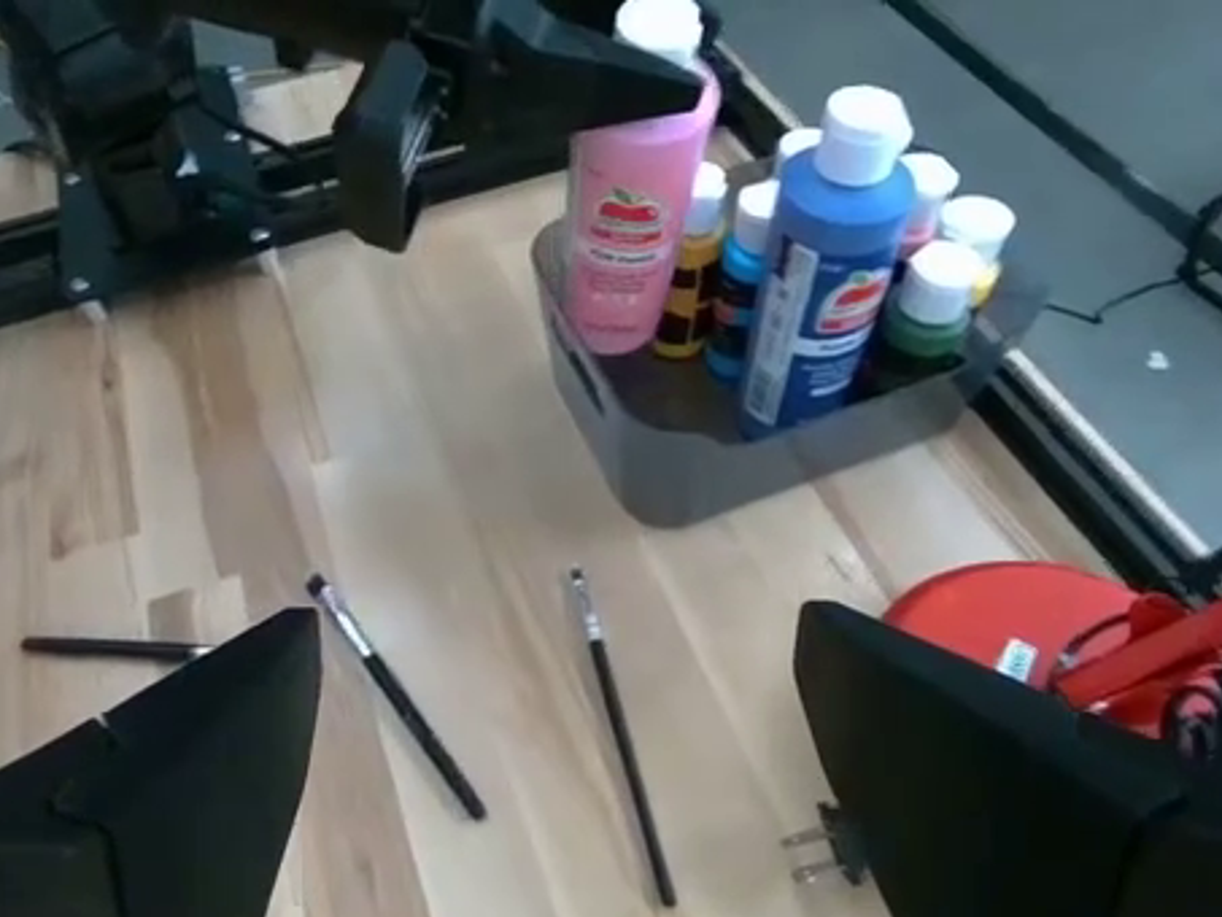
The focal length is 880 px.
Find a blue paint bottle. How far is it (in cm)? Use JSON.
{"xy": [848, 198], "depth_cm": 31.6}
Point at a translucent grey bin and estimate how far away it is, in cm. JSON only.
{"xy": [675, 467], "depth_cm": 36.6}
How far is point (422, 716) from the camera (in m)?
0.362
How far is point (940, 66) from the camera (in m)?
2.028
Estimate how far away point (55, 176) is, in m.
0.592
